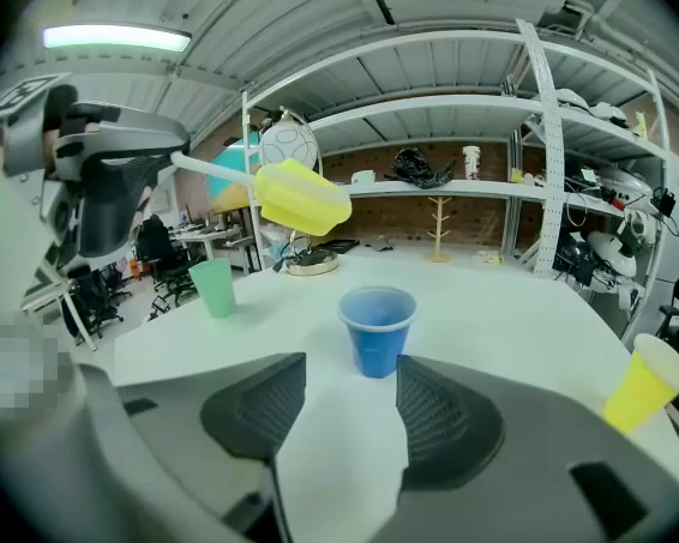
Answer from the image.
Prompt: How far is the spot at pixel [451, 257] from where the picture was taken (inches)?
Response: ~39.8 inches.

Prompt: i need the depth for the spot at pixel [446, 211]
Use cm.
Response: ~133.0 centimeters.

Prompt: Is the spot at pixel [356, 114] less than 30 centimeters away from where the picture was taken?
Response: No.

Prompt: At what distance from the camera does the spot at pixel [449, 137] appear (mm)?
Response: ~1053 millimeters.

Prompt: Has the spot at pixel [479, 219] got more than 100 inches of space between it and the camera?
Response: No.

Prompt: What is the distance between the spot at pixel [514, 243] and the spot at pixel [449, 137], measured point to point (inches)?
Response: ~38.7 inches.

